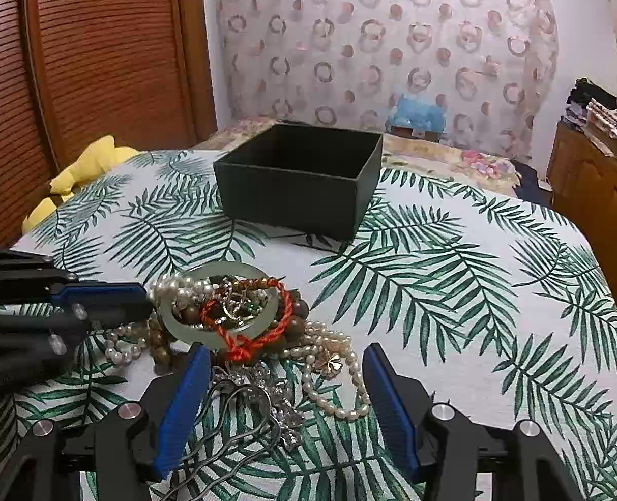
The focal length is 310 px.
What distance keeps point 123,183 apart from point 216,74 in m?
2.21

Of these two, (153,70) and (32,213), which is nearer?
(32,213)

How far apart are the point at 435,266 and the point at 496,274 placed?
0.184ft

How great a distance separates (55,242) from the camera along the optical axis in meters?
0.28

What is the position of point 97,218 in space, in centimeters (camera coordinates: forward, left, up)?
(31.5, 25.3, 4.3)

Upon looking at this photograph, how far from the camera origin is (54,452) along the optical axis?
0.138 ft

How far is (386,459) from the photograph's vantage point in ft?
0.41

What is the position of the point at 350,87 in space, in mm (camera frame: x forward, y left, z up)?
(1918, -300, 1112)

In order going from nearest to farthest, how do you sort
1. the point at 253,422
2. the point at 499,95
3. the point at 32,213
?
the point at 253,422, the point at 32,213, the point at 499,95

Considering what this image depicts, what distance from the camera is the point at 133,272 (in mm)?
238

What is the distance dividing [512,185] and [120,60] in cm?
159.2

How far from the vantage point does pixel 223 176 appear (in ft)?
0.88

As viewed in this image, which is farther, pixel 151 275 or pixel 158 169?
pixel 158 169

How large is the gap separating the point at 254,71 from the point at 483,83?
63.00 inches

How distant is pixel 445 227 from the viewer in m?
0.28

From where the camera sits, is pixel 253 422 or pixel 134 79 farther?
pixel 134 79

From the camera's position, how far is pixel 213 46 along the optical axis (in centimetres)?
196.8

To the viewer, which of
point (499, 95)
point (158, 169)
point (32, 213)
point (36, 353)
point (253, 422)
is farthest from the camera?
point (499, 95)

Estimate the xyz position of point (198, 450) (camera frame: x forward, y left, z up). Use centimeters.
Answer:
(12.8, 5.5, -10.1)

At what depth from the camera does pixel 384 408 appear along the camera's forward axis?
0.09m

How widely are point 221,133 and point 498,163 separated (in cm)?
130.0

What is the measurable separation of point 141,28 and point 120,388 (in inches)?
52.59

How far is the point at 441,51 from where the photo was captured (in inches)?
61.86
